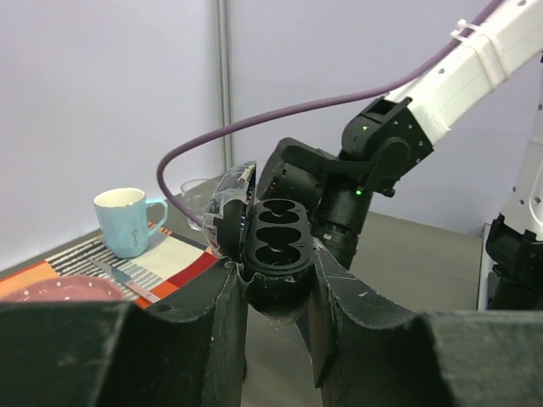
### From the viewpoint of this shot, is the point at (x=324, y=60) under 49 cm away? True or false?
False

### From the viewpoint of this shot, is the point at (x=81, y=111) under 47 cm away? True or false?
False

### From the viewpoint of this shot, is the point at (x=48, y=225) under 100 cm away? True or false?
True

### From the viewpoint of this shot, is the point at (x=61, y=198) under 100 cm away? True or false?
True

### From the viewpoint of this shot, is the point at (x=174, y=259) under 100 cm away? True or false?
True

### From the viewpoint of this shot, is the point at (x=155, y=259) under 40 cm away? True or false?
False

